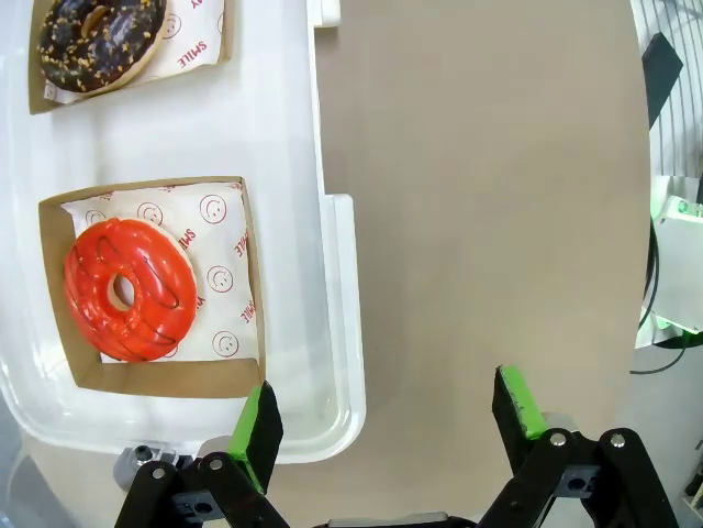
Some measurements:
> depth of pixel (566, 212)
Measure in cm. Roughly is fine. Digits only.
26
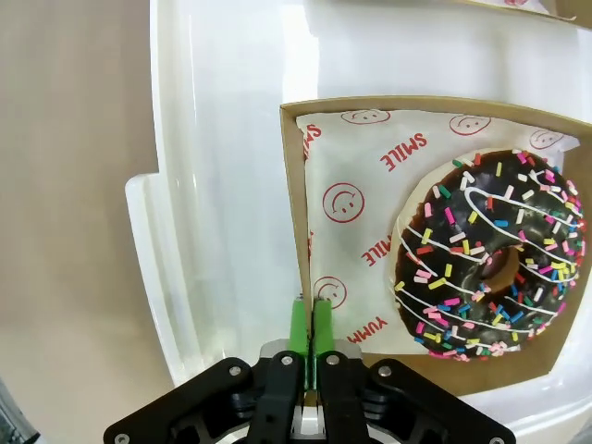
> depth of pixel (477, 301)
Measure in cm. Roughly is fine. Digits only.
12
